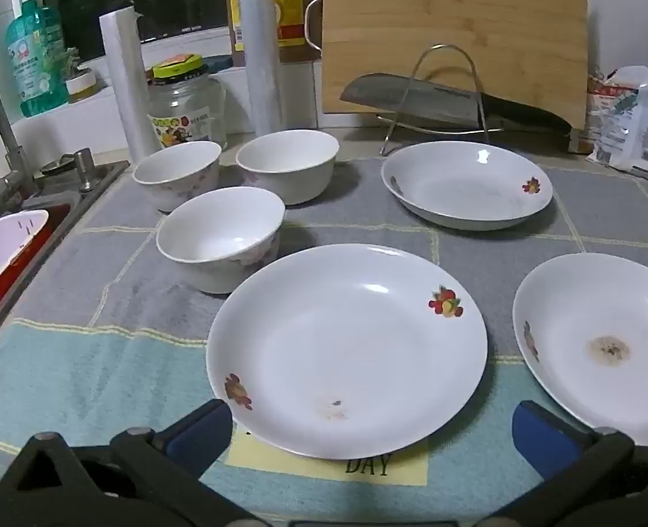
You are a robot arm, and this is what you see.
Question: For this image, determine the depth of the cutting board at pixel <453, 29>. Answer in meters. Digits only.
Answer: 0.471

Question: What is the depth value of the jar at pixel <185, 99> in meters? Digits only.
Answer: 0.535

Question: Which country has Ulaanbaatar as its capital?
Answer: Mongolia

Question: From the camera, how far is point <315, 14> in meters? Digits only.
Answer: 0.515

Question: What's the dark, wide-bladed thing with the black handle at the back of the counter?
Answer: It's a large kitchen knife, like a cleaver.

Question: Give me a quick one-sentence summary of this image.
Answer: White bowls and plates with small fruit and flower decorations sit on a gray and teal cloth on a kitchen counter, with a two-fingered gripper in the foreground.

Question: Which of point <454, 102> and point <209, 510> is the camera farther from?
Answer: point <454, 102>

